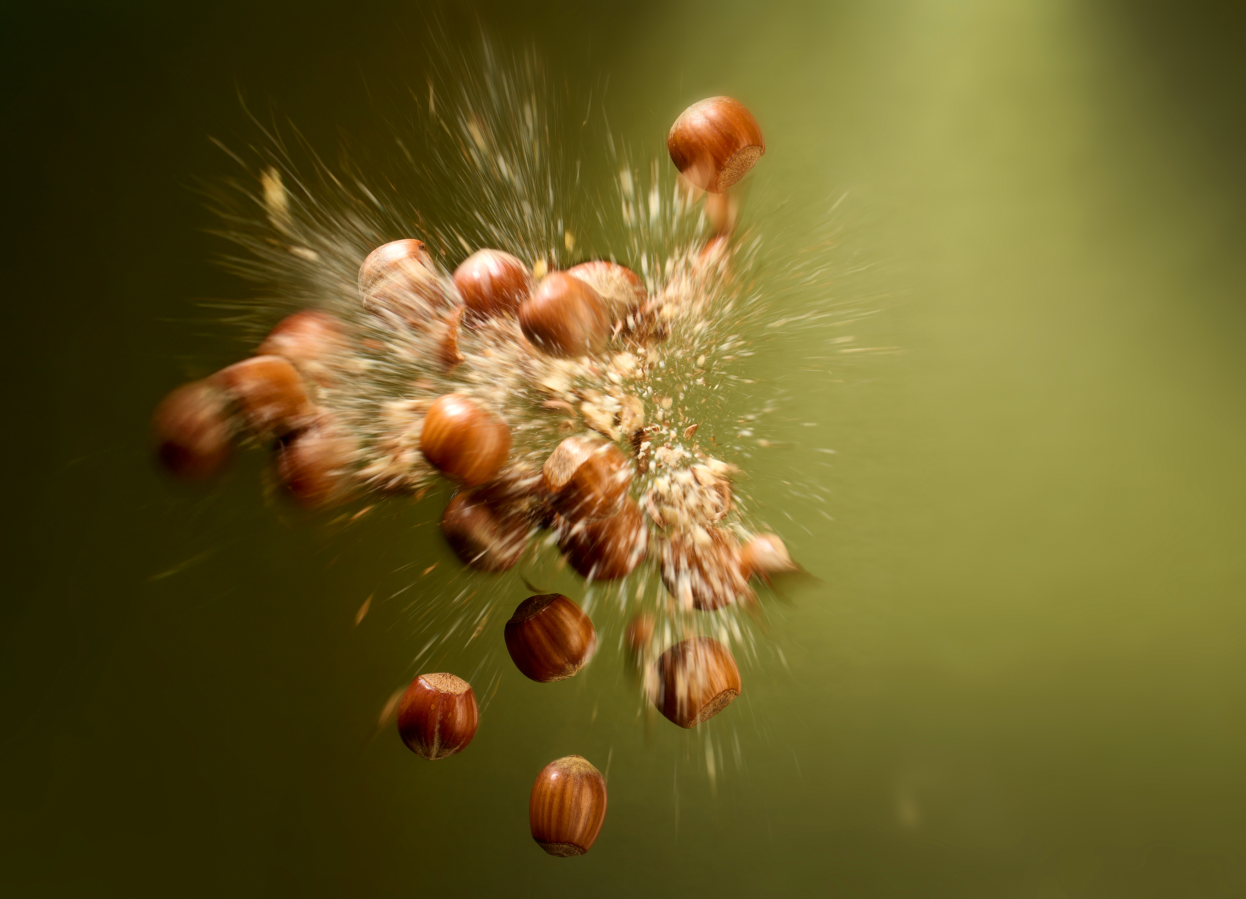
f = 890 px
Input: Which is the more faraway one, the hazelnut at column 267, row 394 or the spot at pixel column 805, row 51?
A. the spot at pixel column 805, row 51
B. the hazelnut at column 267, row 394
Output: A
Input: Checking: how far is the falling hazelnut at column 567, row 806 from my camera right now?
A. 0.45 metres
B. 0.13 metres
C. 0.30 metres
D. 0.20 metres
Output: D
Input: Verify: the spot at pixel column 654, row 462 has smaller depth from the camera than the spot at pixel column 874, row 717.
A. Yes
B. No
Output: A
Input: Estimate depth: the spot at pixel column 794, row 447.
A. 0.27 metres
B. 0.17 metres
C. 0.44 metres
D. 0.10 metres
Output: A
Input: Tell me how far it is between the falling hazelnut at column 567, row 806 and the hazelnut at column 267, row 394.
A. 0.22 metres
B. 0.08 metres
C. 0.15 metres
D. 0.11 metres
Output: D
